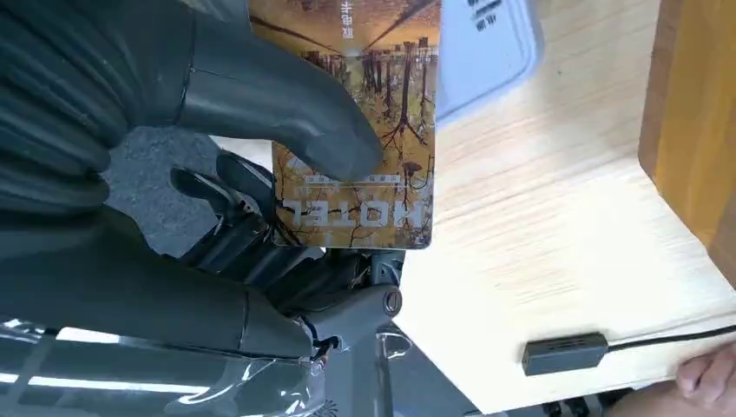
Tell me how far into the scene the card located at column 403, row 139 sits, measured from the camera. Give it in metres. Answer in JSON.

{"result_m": 0.123}

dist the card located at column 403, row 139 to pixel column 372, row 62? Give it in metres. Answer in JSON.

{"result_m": 0.026}

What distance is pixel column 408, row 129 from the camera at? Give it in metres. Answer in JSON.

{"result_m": 0.122}

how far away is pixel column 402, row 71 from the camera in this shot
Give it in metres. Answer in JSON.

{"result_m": 0.117}

